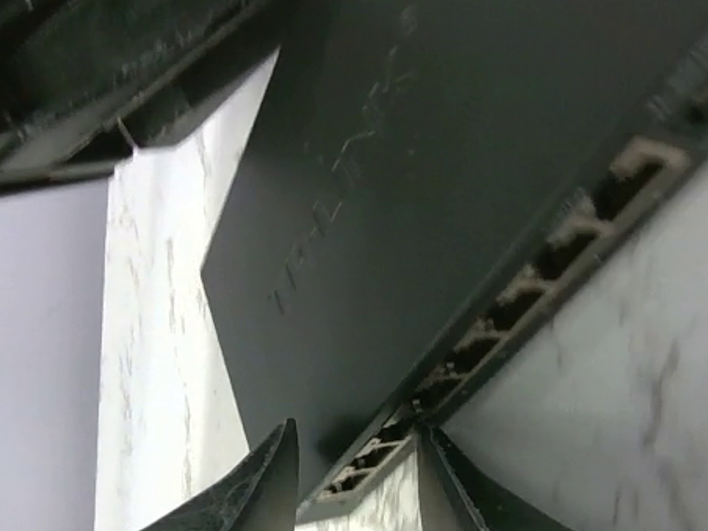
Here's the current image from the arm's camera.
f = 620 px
Question: Fingertips to the black box @ <464, 140>, what's the distance? Give it in m.
Answer: ~0.074 meters

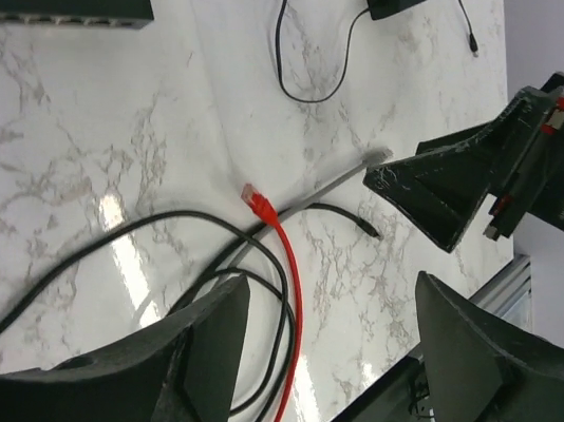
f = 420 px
Question: Fingertips to the red plug @ <259, 205>, what's the distance? Give it in m.
Answer: ~0.180 meters

